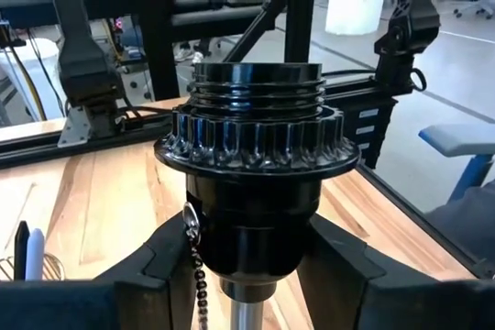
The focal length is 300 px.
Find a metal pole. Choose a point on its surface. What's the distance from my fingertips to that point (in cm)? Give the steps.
Where the fingertips would meet: pixel (246, 219), depth ≈ 11.0 cm
Metal pole: pixel (246, 312), depth ≈ 9.9 cm
Forward = object depth − fingertip depth = 9.9 − 11.0 = -1.1 cm
Right of the fingertips ≈ -0.1 cm
Down from the fingertips ≈ 2.9 cm
Distance = √(forward² + right² + down²) = √((-1.1)² + (-0.1)² + 2.9²) = 3.1 cm
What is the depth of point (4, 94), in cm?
226.8
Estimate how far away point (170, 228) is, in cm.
8.5
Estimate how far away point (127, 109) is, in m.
0.559
